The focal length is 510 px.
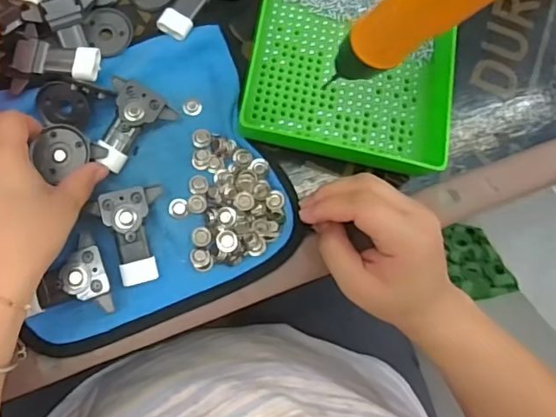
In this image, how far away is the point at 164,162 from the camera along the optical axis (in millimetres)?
376

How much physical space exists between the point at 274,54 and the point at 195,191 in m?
0.12

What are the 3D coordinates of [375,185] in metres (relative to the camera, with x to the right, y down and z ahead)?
(0.057, -0.017, 0.343)

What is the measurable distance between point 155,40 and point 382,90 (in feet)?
0.60

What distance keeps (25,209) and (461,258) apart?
101.2cm

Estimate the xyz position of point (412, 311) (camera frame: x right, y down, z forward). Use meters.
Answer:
(0.077, 0.060, 0.354)

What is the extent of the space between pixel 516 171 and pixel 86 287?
332mm

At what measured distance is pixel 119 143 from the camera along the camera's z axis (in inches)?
13.93

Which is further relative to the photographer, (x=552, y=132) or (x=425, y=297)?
(x=552, y=132)

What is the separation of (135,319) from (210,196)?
10.0cm

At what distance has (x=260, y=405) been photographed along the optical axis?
1.138ft

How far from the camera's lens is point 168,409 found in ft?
1.16

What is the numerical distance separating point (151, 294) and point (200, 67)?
0.17m

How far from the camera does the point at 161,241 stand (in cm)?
36.5

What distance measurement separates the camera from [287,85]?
0.40 m

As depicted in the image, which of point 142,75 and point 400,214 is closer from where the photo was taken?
point 400,214

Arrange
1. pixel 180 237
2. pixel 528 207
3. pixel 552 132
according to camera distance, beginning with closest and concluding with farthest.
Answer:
1. pixel 180 237
2. pixel 552 132
3. pixel 528 207

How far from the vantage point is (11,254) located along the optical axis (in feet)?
0.84

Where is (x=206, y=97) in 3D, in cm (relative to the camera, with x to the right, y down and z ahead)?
(-5.6, -8.6, 38.2)

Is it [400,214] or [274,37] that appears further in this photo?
[274,37]

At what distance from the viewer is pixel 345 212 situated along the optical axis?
339 mm

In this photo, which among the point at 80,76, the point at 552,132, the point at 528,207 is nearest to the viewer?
the point at 80,76

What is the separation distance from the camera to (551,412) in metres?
0.38
